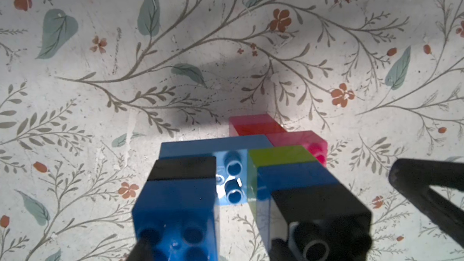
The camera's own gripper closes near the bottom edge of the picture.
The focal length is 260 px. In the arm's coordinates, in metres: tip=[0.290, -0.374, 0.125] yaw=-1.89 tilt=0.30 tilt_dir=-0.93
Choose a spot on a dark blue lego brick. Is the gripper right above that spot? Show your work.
Dark blue lego brick: pixel (231, 148)
Going straight down, the gripper lands at: (217, 241)
Offset right in the image ≈ 0.016 m
Offset up in the image ≈ 0.017 m
Image right, in the arm's axes = (cos(yaw), sin(yaw)) = (cos(-1.89), sin(-1.89)) = (-0.314, -0.949)
Image up, in the arm's axes = (-sin(yaw), cos(yaw)) = (0.949, -0.314)
Move = offset right × image right + offset up × image up = 0.016 × (-0.314, -0.949) + 0.017 × (0.949, -0.314) = (0.011, -0.021) m
New position = tip + move = (0.290, -0.374) + (0.011, -0.021) = (0.301, -0.395) m
Distance to move = √(0.011² + (-0.021)²) = 0.024 m
Lined up (within 0.02 m)? 0.024 ≥ 0.02, so no
